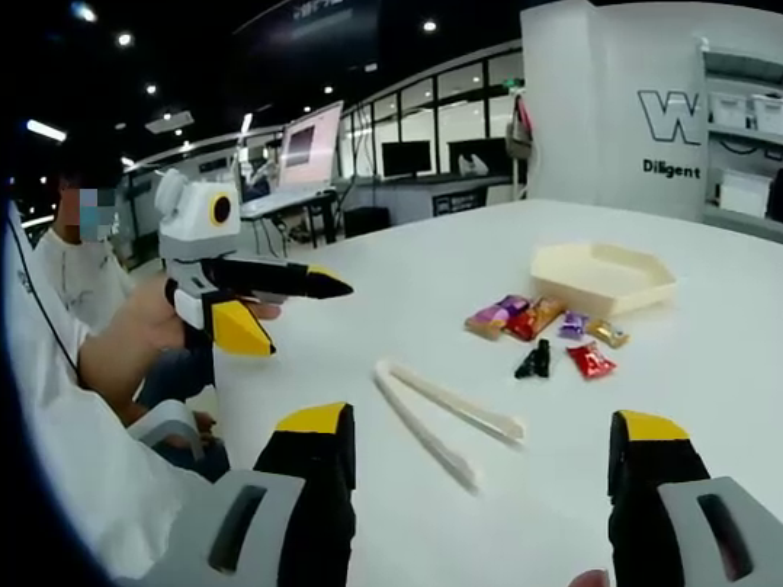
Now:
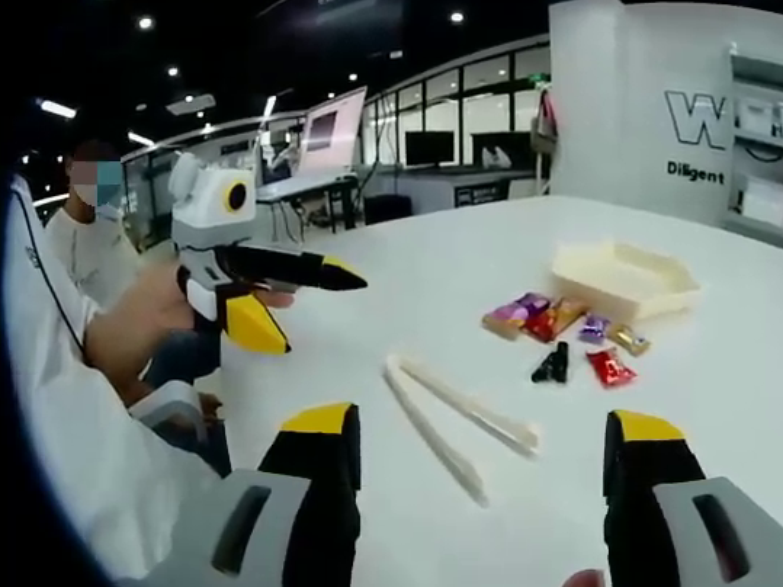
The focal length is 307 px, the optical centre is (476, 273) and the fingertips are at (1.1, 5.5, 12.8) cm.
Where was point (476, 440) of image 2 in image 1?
[466, 436]
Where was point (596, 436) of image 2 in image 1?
[589, 431]
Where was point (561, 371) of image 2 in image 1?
[543, 366]
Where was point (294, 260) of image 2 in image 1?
[279, 271]
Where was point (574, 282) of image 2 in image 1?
[551, 282]
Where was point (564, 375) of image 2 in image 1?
[546, 370]
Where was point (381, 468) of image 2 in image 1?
[374, 469]
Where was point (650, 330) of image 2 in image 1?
[627, 324]
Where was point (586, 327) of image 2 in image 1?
[565, 324]
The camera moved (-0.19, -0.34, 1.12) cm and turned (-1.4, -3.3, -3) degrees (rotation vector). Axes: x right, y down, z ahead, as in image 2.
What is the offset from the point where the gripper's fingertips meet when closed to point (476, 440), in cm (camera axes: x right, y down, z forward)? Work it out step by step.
In image 1: (466, 436)
Lens distortion: too large to triangulate
Depth: about 17.7 cm
Right of the camera: about 0.0 cm
Down from the camera: about 10.7 cm
From the fingertips = (right, down, depth) - fingertips = (0.0, 10.7, 17.7) - (1.1, 5.5, 12.8) = (-1.1, 5.2, 4.9) cm
Would closing now pinch that exact spot? no
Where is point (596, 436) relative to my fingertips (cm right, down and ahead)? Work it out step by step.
In image 1: (589, 431)
Lens distortion: too large to triangulate
Depth: about 17.3 cm
Right of the camera: about 8.0 cm
Down from the camera: about 10.8 cm
From the fingertips = (right, down, depth) - fingertips = (8.0, 10.8, 17.3) - (1.1, 5.5, 12.8) = (6.9, 5.3, 4.5) cm
Would closing now pinch that exact spot? no
